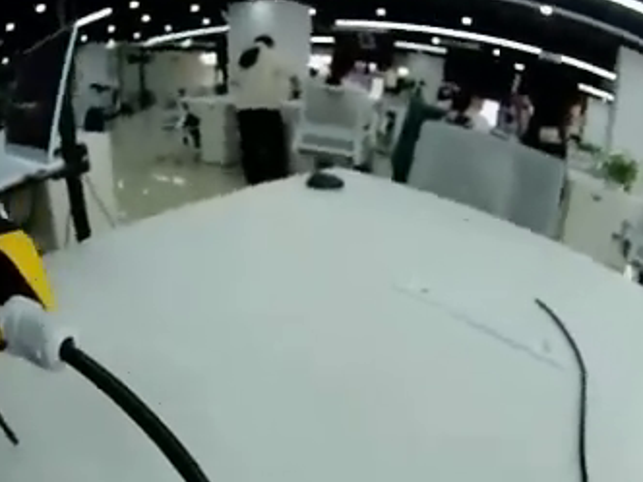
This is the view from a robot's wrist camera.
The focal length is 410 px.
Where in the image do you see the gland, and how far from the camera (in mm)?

(37,335), 102 mm

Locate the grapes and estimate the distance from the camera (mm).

no grapes in this image

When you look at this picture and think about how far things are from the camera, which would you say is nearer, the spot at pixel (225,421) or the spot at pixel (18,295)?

the spot at pixel (18,295)

